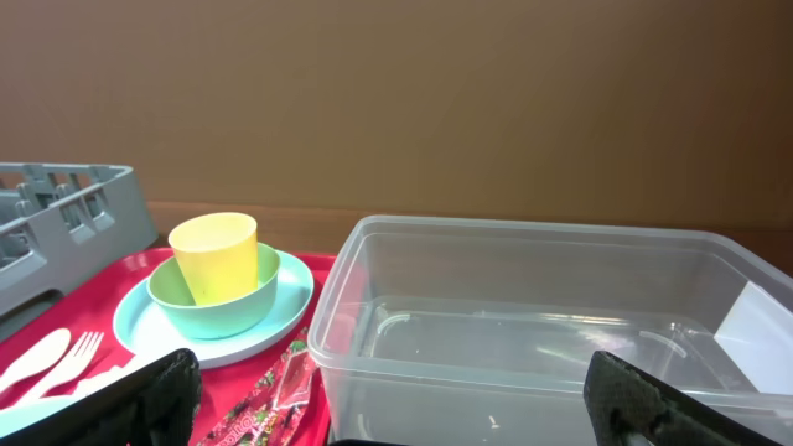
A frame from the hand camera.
Which is nearer to bumping into the top border of the picture: the yellow cup seen at (207,253) or the white spoon seen at (42,354)?
=> The yellow cup
If this photo were rotated 180 degrees, which would then sit nearer the top edge, the white spoon seen at (42,354) or the red wrapper seen at (260,423)?
=> The red wrapper
If the goal is to get the blue plate seen at (144,330) nearer the photo's vertical midline, should I tap its left or right side?
=> Left
Would panning the wrist camera slightly left bring the red wrapper seen at (260,423) nearer the image centre?
=> Yes
Starting above the white spoon seen at (42,354), does the gripper need to move right in the image to reach the yellow cup seen at (207,253)?
=> Yes
Should the camera pan left to bring the blue plate seen at (144,330) to the centre of the shot?
=> Yes
